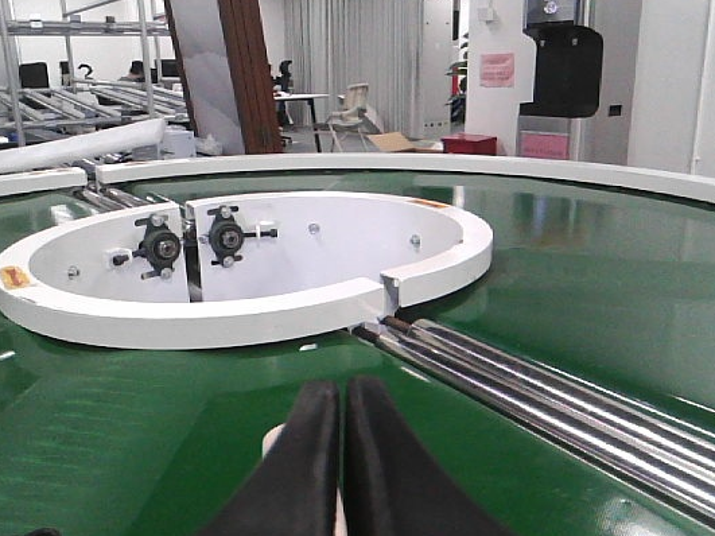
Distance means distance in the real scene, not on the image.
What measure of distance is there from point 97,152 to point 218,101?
0.477m

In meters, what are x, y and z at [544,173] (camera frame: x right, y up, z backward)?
(0.424, 0.216, -1.526)

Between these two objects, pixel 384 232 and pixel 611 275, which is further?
pixel 384 232

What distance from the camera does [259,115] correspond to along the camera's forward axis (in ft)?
6.891

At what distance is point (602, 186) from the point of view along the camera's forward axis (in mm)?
1430

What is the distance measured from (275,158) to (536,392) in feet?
4.320

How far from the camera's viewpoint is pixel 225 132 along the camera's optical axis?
2241 mm

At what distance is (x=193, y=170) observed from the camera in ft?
5.414

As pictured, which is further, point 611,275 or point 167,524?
point 611,275

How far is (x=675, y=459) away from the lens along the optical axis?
0.458 m

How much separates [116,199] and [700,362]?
3.717 feet

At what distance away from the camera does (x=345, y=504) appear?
115mm

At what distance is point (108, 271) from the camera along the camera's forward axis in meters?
0.994

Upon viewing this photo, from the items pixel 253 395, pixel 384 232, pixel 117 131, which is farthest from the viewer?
pixel 117 131

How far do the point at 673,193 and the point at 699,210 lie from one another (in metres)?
0.137

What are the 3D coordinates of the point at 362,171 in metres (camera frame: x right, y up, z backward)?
(0.014, 0.252, -1.731)

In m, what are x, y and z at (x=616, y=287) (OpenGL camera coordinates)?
(0.303, -0.023, -0.796)

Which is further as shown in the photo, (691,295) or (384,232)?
(384,232)

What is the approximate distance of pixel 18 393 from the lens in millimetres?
552

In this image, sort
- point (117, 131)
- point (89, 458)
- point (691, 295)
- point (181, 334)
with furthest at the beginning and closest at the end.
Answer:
point (117, 131)
point (691, 295)
point (181, 334)
point (89, 458)

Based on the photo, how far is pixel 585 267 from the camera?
0.879 meters

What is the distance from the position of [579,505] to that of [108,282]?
30.67 inches

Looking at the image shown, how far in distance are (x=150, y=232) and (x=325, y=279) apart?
0.305 metres
